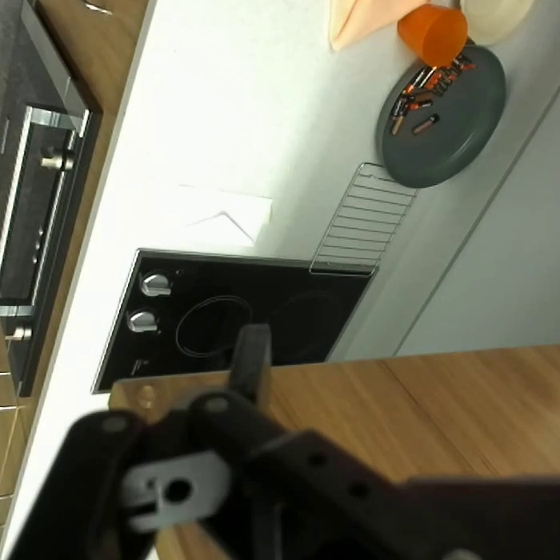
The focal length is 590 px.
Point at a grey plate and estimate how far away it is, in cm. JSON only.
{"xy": [426, 157], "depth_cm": 100.0}
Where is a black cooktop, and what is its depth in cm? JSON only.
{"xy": [198, 294], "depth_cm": 98.2}
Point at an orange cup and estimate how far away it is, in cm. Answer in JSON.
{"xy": [433, 26], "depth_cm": 81.2}
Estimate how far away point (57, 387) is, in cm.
96.4
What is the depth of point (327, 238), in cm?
104.7
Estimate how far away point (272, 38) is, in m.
0.768
